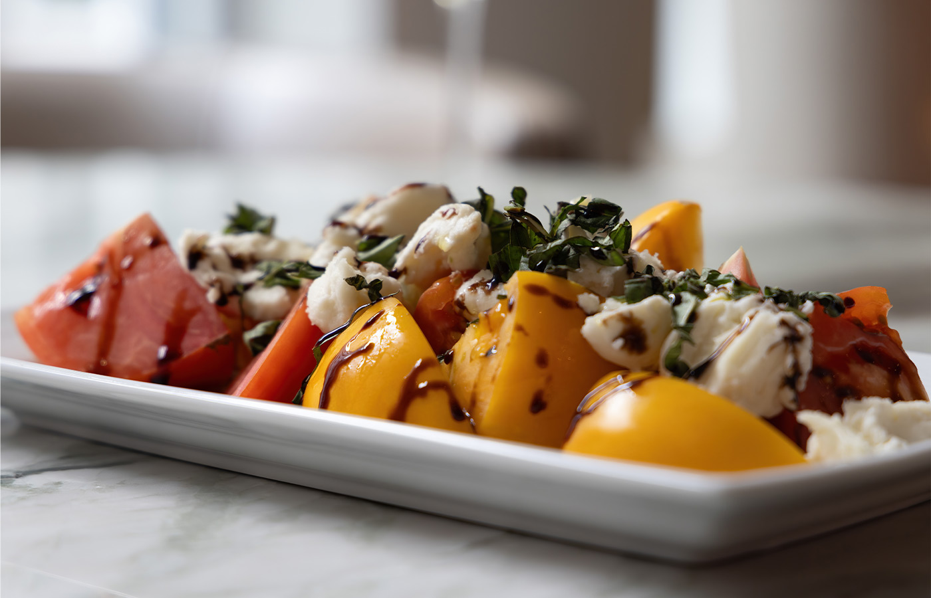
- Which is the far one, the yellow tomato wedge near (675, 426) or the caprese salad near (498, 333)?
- I think the caprese salad.
